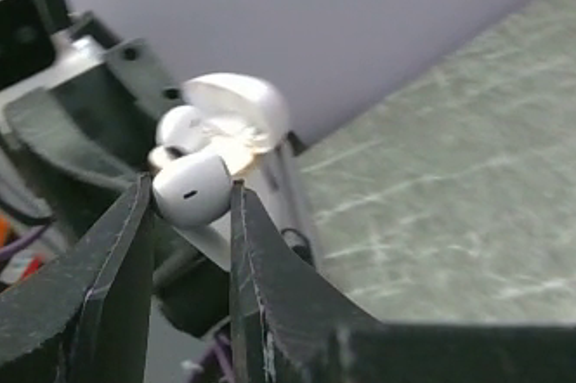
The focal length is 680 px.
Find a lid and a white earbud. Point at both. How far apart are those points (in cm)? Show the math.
Lid: pixel (245, 108), depth ≈ 21.0 cm
White earbud: pixel (183, 129), depth ≈ 22.3 cm
Difference across the image ≈ 2.1 cm
Depth difference = 22.3 - 21.0 = 1.3 cm
Distance = √(difference across the image² + depth difference²) = √(2.1² + 1.3²) = 2.5 cm
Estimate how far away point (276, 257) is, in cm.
10.2
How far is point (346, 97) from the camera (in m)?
0.777
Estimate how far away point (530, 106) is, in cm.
58.5
